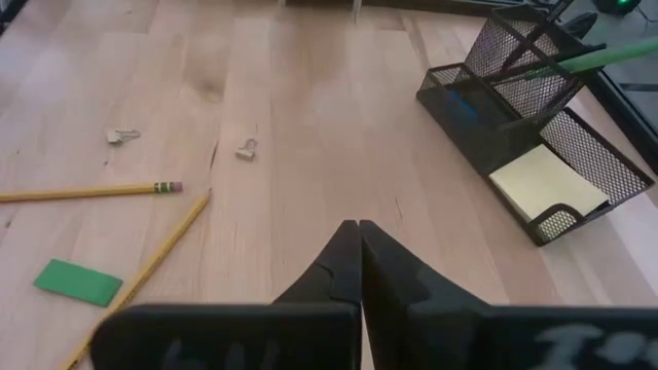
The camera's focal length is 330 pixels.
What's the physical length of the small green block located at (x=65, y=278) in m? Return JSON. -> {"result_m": 0.051}
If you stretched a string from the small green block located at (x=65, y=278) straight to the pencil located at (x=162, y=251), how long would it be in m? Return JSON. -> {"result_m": 0.062}
